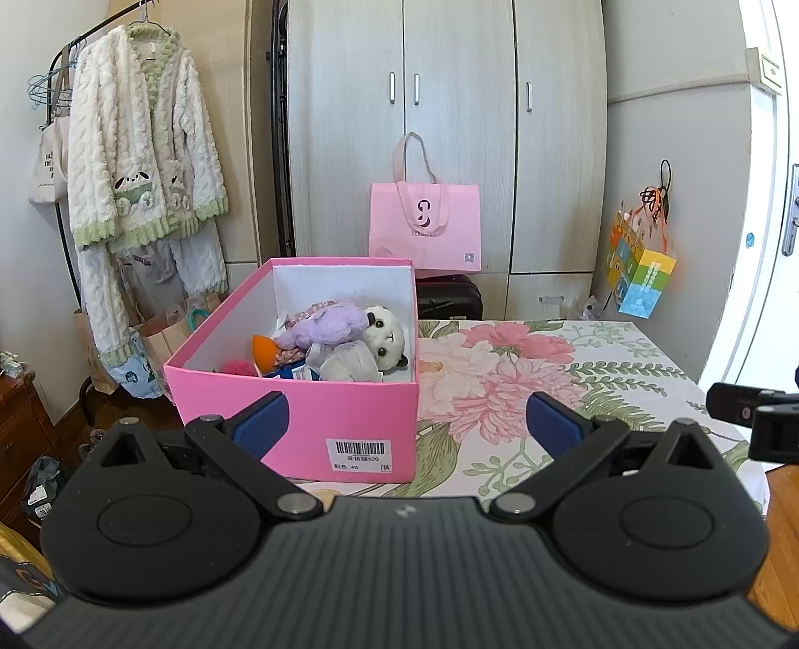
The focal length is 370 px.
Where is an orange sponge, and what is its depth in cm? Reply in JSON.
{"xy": [264, 348], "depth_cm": 41.0}
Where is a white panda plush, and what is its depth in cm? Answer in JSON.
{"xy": [384, 336], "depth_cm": 41.3}
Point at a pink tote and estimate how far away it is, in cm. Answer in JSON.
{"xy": [428, 224], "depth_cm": 102.7}
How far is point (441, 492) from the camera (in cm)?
28.4
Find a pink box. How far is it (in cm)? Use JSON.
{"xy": [325, 411], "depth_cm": 25.6}
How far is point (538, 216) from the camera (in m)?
1.15
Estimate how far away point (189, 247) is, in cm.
110.5
